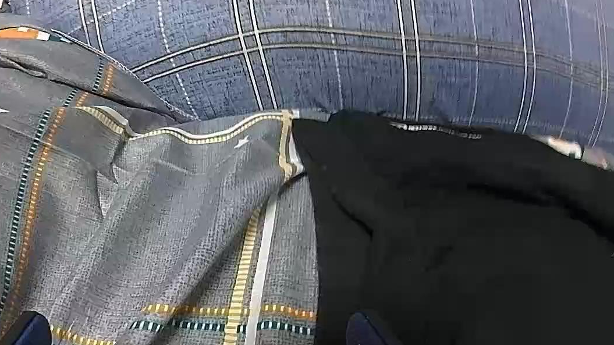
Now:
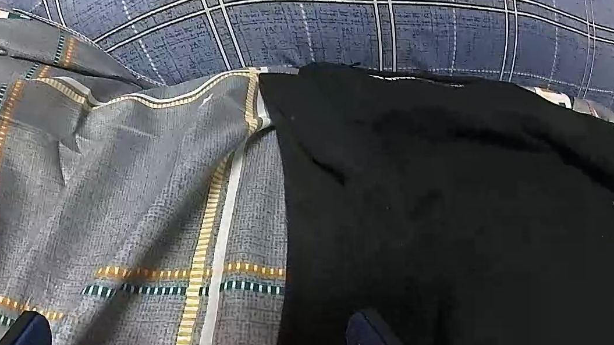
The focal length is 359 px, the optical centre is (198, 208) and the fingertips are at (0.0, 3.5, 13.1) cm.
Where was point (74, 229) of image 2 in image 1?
[114, 260]
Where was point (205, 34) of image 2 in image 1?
[241, 74]
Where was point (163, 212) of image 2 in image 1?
[209, 254]
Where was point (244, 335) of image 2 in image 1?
out of view
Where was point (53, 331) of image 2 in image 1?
out of view
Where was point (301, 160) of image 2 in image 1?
[331, 208]
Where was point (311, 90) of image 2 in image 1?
[341, 140]
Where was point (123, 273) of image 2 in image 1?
[171, 311]
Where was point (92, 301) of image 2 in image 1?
[143, 335]
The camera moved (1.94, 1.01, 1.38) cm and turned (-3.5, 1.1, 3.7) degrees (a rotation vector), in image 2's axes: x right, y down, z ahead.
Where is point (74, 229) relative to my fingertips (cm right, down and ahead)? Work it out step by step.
In image 1: (114, 260)
Lens distortion: too large to triangulate
Estimated depth ≈ 19.4 cm
Right of the camera ≈ -7.0 cm
Down from the camera ≈ 1.2 cm
Offset = (right, down, depth) − fingertips = (-7.0, 1.2, 19.4) − (0.0, 3.5, 13.1) = (-7.0, -2.3, 6.3) cm
Between the fingers? no
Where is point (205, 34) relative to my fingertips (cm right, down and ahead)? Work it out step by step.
In image 1: (241, 74)
Lens distortion: too large to triangulate
Estimated depth ≈ 30.2 cm
Right of the camera ≈ 0.6 cm
Down from the camera ≈ -16.0 cm
Offset = (right, down, depth) − fingertips = (0.6, -16.0, 30.2) − (0.0, 3.5, 13.1) = (0.6, -19.5, 17.1) cm
Between the fingers? no
